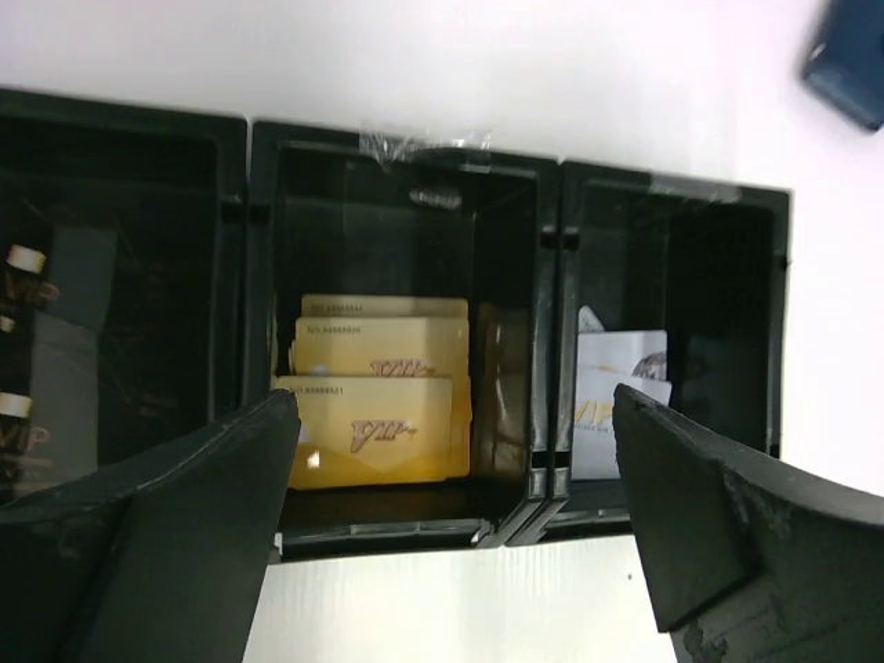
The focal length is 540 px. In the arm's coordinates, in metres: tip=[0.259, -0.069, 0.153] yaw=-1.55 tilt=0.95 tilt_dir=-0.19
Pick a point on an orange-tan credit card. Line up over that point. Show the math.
Orange-tan credit card: at (369, 428)
Where the gripper would land: (385, 384)
Error right in the image ≈ -0.008 m
Error up in the image ≈ -0.021 m
Image right, in the arm's axes = (cos(yaw), sin(yaw)) = (cos(-1.55), sin(-1.55)) = (0.021, -1.000)
Image up, in the arm's axes = (-sin(yaw), cos(yaw)) = (1.000, 0.021)
Move = error right * image right + error up * image up = -0.008 * (0.021, -1.000) + (-0.021) * (1.000, 0.021) = (-0.021, 0.008) m
Goal = tip + move = (0.259, -0.069) + (-0.021, 0.008) = (0.238, -0.061) m
Length of the move = sqrt((-0.021)^2 + 0.008^2) = 0.022 m
Lined up before moving (within 0.02 m)? 0.022 >= 0.02, so no
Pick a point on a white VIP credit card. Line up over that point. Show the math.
White VIP credit card: at (630, 352)
Where the gripper would land: (385, 384)
Error right in the image ≈ 0.141 m
Error up in the image ≈ 0.016 m
Image right, in the arm's axes = (cos(yaw), sin(yaw)) = (cos(-1.55), sin(-1.55)) = (0.021, -1.000)
Image up, in the arm's axes = (-sin(yaw), cos(yaw)) = (1.000, 0.021)
Move = error right * image right + error up * image up = 0.141 * (0.021, -1.000) + 0.016 * (1.000, 0.021) = (0.019, -0.141) m
Goal = tip + move = (0.259, -0.069) + (0.019, -0.141) = (0.278, -0.210) m
Length of the move = sqrt(0.019^2 + (-0.141)^2) = 0.142 m
Lined up before moving (within 0.02 m)? 0.142 >= 0.02, so no
